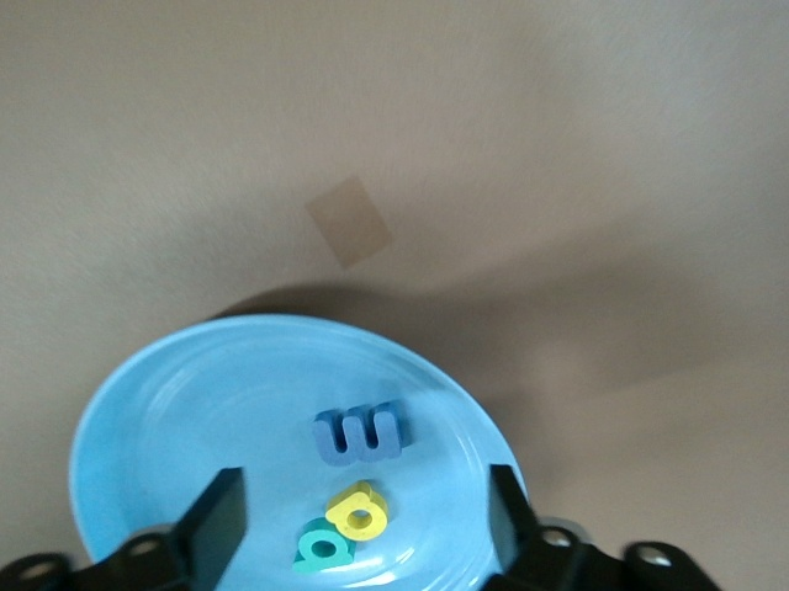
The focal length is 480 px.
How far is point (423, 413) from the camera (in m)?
0.20
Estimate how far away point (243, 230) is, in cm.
18.8
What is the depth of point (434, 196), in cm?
17.9
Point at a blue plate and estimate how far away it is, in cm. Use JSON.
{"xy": [226, 393], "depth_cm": 20.6}
